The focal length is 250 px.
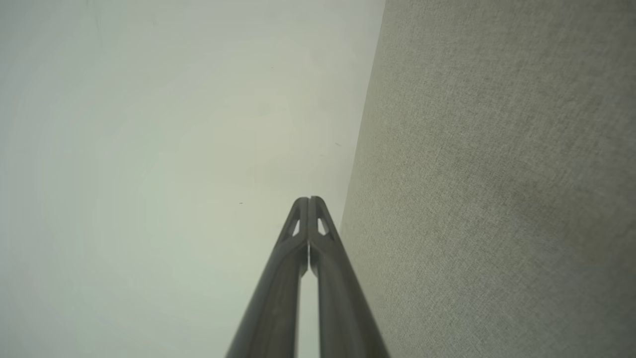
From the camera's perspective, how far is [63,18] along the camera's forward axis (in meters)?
0.283
